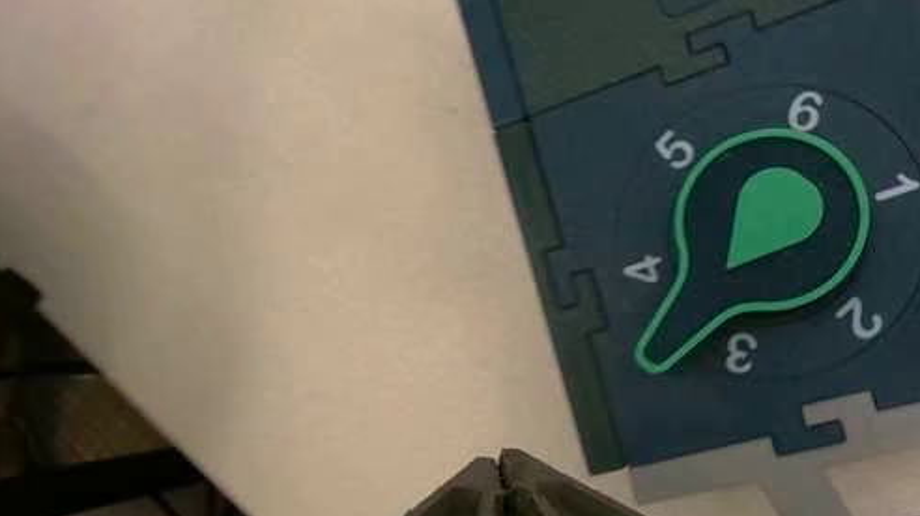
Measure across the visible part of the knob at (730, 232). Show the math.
Real span ≈ 3.9 cm
Endpoints: (697, 161), (768, 310)
Span in the image = √((768 - 697)² + (310 - 161)²) = 165 px
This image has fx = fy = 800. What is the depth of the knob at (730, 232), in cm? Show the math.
Distance from the camera = focal length × real span / span in the image = 800 × 3.9 / 165 = 18.9 cm
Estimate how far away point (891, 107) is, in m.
0.192
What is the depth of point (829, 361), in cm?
19.5
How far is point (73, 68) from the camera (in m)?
0.388
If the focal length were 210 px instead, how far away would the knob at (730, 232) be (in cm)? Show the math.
Distance from the camera = focal length × real span / span in the image = 210 × 3.9 / 165 = 5.0 cm
